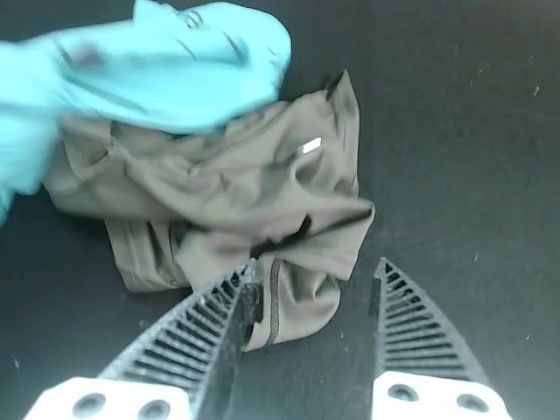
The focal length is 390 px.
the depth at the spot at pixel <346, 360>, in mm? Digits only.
269
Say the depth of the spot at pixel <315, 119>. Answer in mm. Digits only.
303
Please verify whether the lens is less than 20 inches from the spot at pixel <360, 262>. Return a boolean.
True
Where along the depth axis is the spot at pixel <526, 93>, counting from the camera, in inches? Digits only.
14.0
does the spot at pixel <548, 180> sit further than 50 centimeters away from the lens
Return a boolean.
False
